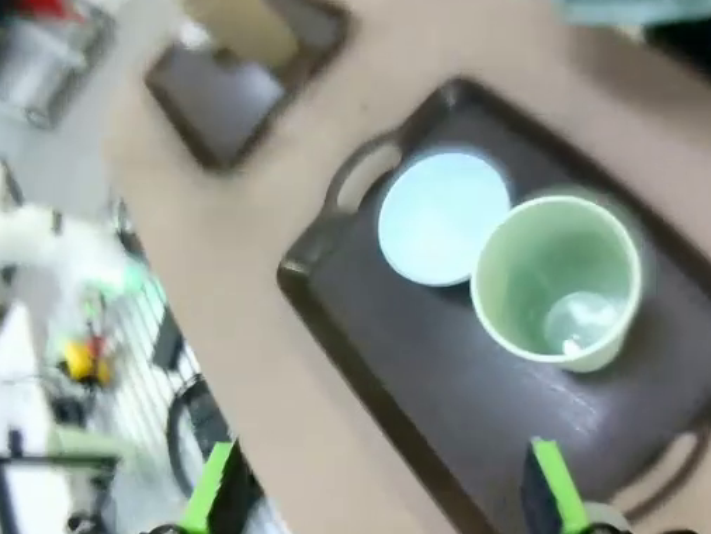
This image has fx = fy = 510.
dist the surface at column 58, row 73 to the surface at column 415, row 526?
465.1 centimeters

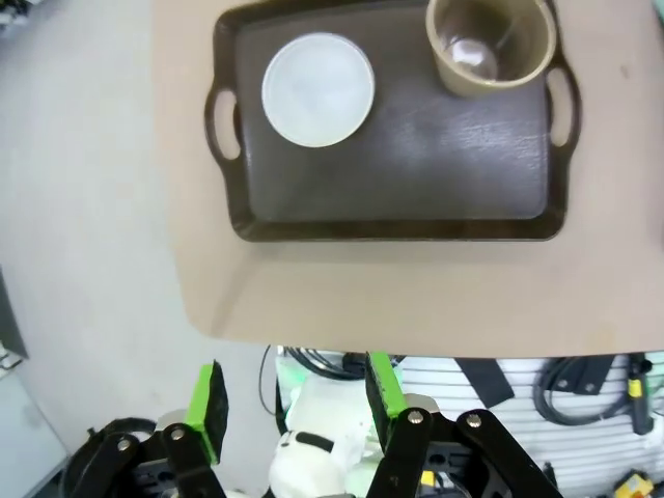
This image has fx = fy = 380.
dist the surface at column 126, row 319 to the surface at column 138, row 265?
39.4 centimeters

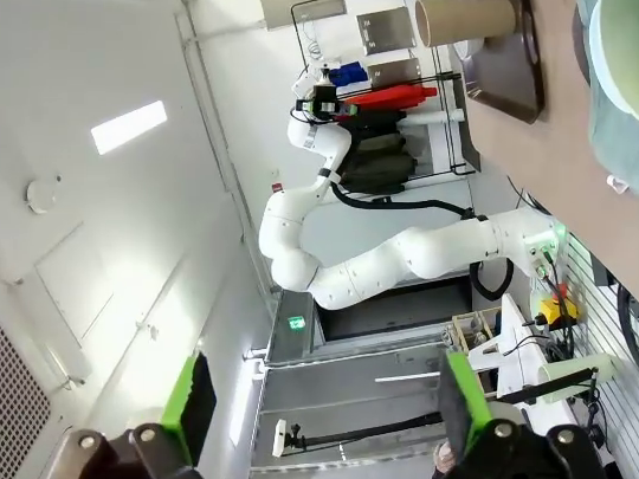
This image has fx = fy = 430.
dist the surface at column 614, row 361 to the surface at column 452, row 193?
426.0 centimeters

